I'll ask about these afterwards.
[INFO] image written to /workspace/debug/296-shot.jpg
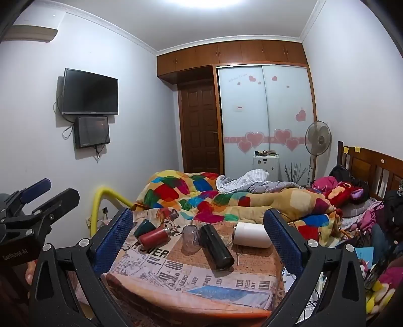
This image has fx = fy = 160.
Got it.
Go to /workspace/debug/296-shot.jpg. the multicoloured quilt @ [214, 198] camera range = 106 centimetres.
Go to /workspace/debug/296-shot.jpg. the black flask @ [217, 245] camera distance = 45 centimetres.
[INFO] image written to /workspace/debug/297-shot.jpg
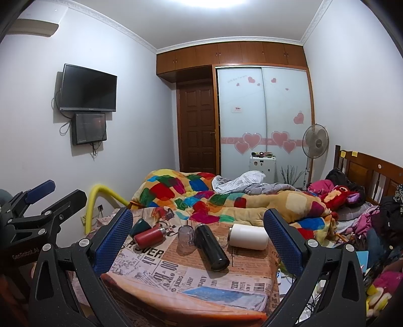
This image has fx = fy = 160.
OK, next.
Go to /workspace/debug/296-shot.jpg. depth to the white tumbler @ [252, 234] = 46 centimetres.
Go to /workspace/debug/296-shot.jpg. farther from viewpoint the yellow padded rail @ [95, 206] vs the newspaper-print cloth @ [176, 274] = The yellow padded rail.
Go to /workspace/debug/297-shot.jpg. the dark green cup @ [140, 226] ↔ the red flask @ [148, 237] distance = 7 centimetres.
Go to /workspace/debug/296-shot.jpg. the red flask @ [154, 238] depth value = 53 centimetres.
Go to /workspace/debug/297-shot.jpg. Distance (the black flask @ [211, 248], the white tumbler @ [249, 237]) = 13 centimetres.
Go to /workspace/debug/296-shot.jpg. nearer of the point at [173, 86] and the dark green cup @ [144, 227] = The dark green cup @ [144, 227].
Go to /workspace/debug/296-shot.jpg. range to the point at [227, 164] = 242 centimetres.
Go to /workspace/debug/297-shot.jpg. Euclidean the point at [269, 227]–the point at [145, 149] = 235 centimetres.
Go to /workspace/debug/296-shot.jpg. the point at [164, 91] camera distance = 269 centimetres.
